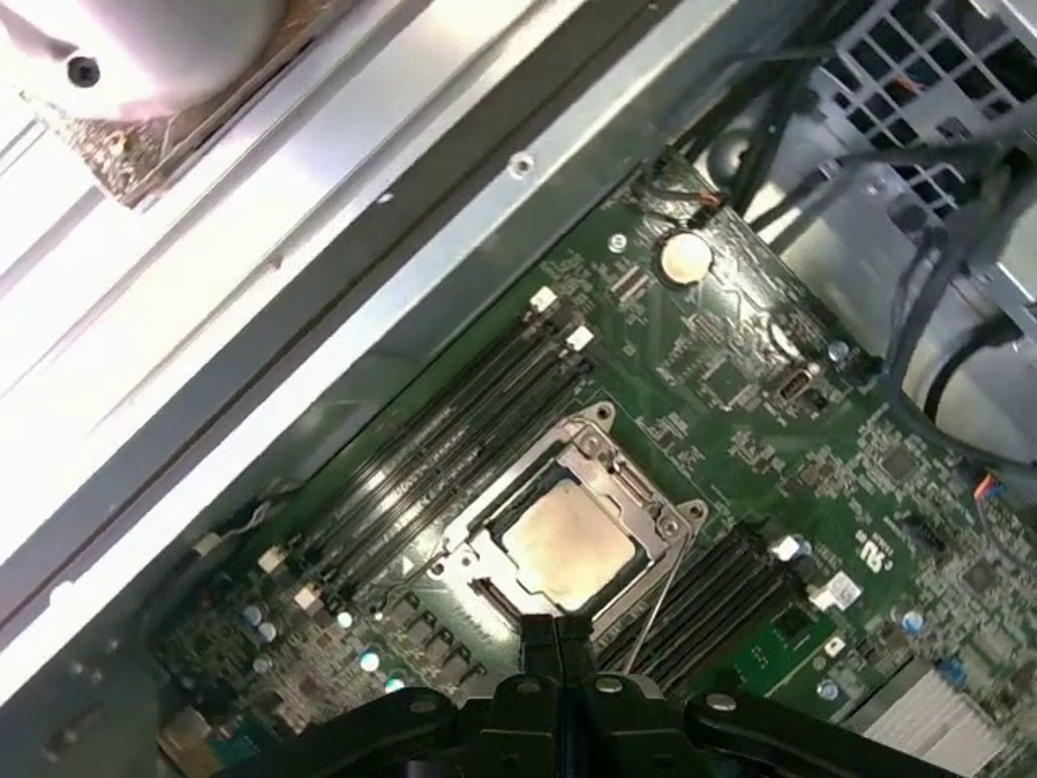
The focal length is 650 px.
Query: I'd like to know the width of the metal cpu cover at [571, 534].
Result: About 0.080 m.
Query: From where this photo was taken, how far away is the metal cpu cover at [571, 534]?
Result: About 0.257 m.
